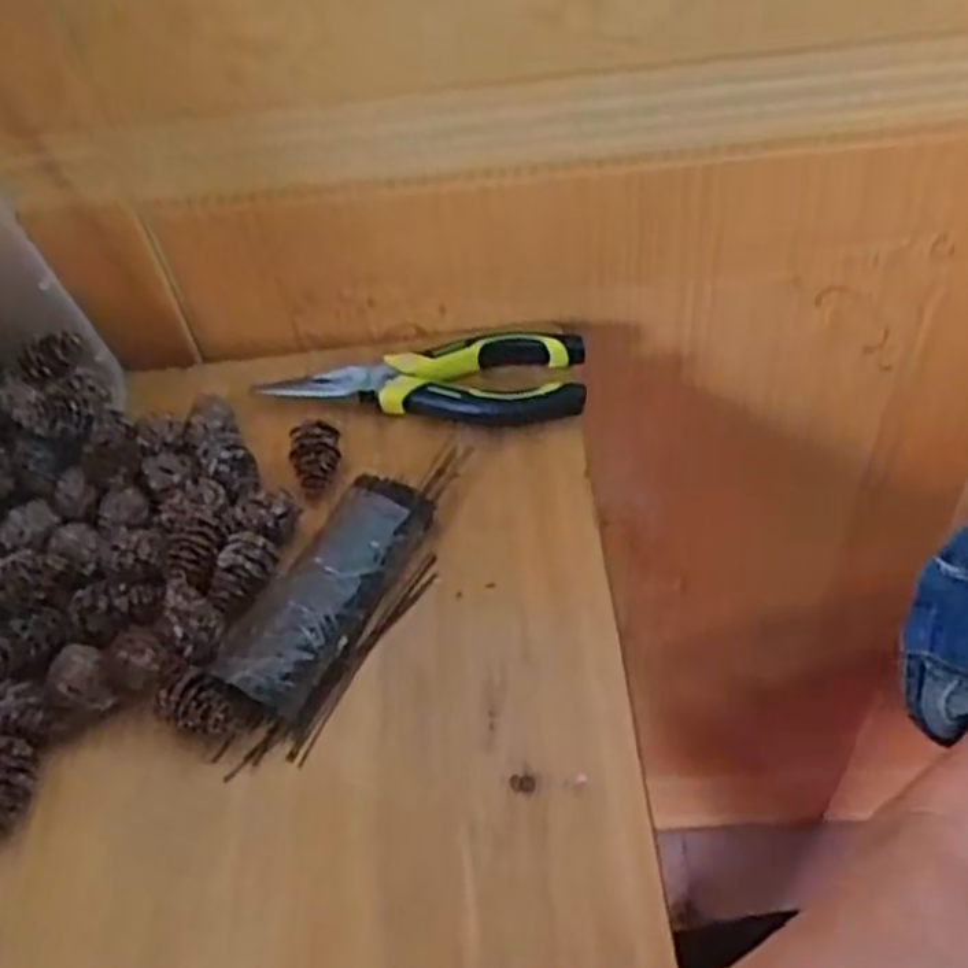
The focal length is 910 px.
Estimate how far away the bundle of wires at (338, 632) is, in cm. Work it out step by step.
Edges: (465, 447), (225, 783)
Real span across the view ≈ 16.3 cm
Span in the image = √((465 - 225)² + (783 - 447)²) = 413 px
Depth = focal length × real span / span in the image = 910 × 16.3 / 413 = 35.9 cm
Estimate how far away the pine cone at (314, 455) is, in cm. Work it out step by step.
Edges: (314, 419), (314, 500)
Real span across the view ≈ 3.7 cm
Span in the image = 500 - 419 = 81 px
Depth = focal length × real span / span in the image = 910 × 3.7 / 81 = 41.6 cm
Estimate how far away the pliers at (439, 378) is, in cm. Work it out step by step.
Edges: (256, 386), (585, 386)
Real span across the view ≈ 15.8 cm
Span in the image = 585 - 256 = 329 px
Depth = focal length × real span / span in the image = 910 × 15.8 / 329 = 43.7 cm
